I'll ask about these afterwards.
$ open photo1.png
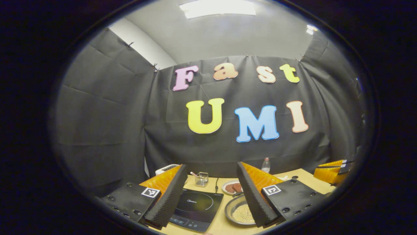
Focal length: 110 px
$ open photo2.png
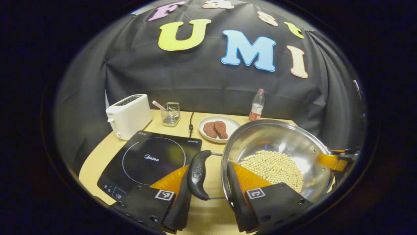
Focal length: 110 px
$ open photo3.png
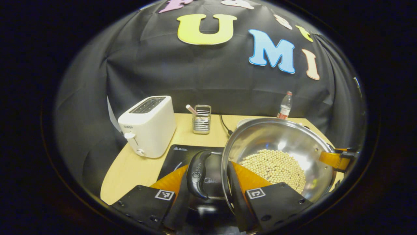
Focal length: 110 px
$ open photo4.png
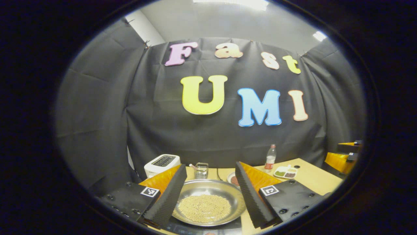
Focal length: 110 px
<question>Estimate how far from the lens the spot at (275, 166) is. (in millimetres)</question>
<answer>616</answer>
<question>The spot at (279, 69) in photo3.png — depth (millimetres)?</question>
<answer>481</answer>
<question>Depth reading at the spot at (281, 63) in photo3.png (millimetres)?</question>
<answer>455</answer>
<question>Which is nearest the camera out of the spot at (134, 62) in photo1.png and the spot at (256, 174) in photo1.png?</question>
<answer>spot at (256, 174) in photo1.png</answer>
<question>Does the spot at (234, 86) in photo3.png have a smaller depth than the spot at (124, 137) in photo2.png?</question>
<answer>No</answer>
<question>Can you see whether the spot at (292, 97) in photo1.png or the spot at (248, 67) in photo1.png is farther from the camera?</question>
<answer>spot at (248, 67) in photo1.png</answer>
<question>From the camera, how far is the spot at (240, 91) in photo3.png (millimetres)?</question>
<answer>569</answer>
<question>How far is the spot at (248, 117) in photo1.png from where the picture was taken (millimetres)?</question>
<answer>824</answer>
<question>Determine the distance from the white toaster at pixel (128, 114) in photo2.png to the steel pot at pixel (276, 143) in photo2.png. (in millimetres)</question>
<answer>541</answer>
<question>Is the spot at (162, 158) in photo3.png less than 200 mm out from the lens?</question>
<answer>No</answer>
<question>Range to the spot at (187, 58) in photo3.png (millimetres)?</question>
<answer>457</answer>
